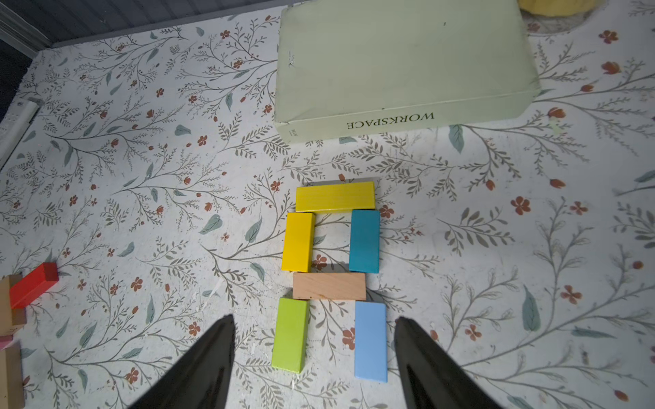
How far should the book located at column 400, row 60 move left/right, up/down and forward/back, in the camera's frame, to reach where the tan block located at column 329, row 286 is?
(A) 0.082 meters to the left; 0.230 meters up; 0.024 meters back (B) 0.082 meters to the left; 0.230 meters down; 0.024 meters back (C) 0.082 meters to the right; 0.230 meters up; 0.024 meters back (D) 0.082 meters to the right; 0.230 meters down; 0.024 meters back

B

Hey, how would you shift the tan block located at column 329, row 286 so it ends up where the teal block located at column 364, row 240 is? Use the camera's left/right, up/down and forward/back.
(A) 0.037 meters to the left; 0.043 meters up; 0.005 meters forward (B) 0.037 meters to the right; 0.043 meters up; 0.005 meters forward (C) 0.037 meters to the right; 0.043 meters down; 0.005 meters forward (D) 0.037 meters to the left; 0.043 meters down; 0.005 meters forward

B

To line up sideways with the yellow bar, should the gripper move to the left or to the right?
(A) left (B) right

B

